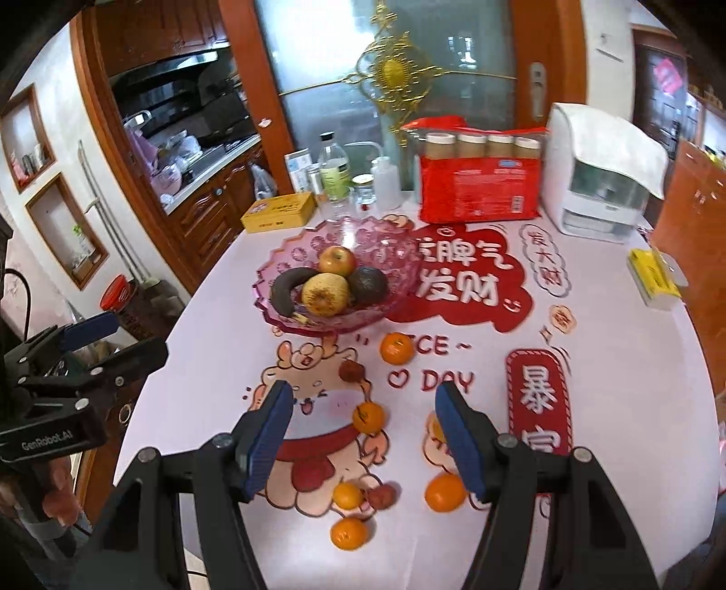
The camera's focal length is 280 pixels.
Of point 369,545 and point 294,489, the one farther from the camera is point 294,489.
Along the camera's viewing axis, point 172,184 is 1088 mm out.
The camera's distance to point 221,372 is greater than its distance to point 497,464 by 352 mm.
The segment joining point 221,372 and point 399,288 has a length of 324 mm.
From the viewpoint of this photo, point 395,125 is 590 mm away.
Point 399,288 sits 415 mm from the camera.
